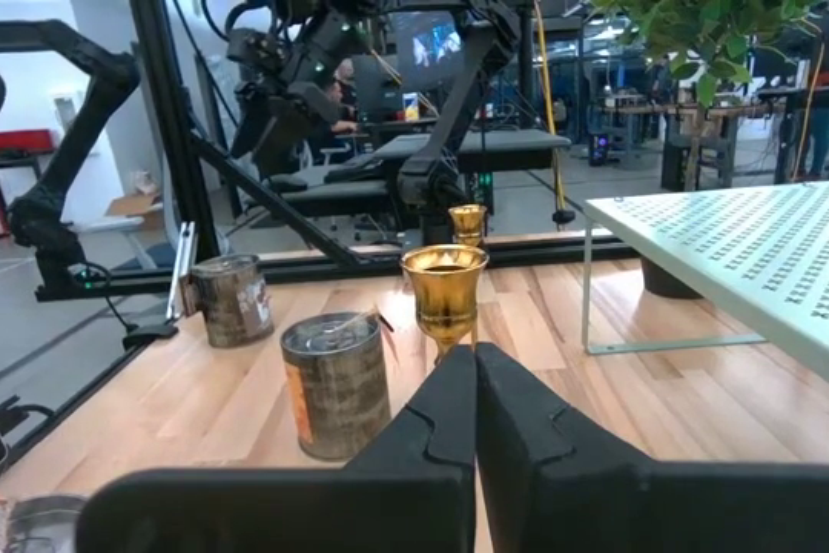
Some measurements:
For the silver-lidded tin at (x=332, y=343), what's the left/right correction for the gripper, in inches? Just the number. Positive means left.
=> +3.1
How far from the camera would you say the silver-lidded tin at (x=332, y=343) is, in inches? Just the number.
=> 13.8
